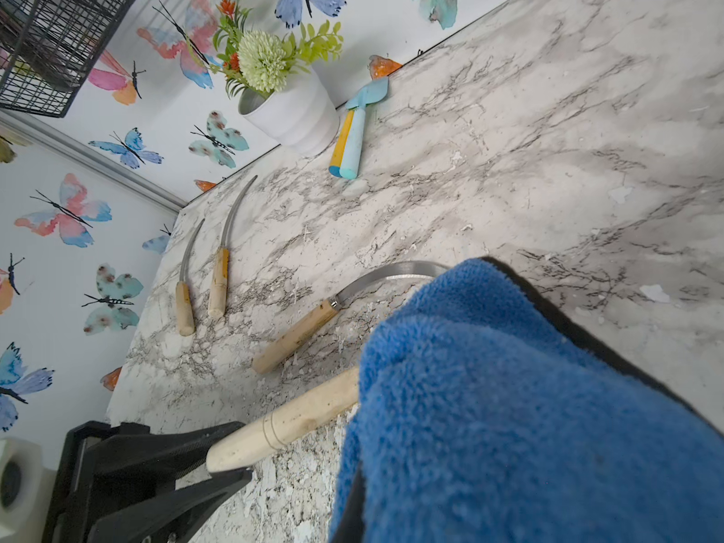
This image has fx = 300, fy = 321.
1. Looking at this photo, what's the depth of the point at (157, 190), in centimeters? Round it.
Close to 83 centimeters.
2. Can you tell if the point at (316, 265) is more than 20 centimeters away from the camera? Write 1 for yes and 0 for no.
1
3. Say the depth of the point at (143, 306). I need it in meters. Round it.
Somewhere near 0.79 meters.
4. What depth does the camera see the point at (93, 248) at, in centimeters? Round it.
Somewhere near 74 centimeters.
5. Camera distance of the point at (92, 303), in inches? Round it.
Close to 28 inches.
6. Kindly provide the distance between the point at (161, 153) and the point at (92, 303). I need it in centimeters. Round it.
It's about 34 centimeters.
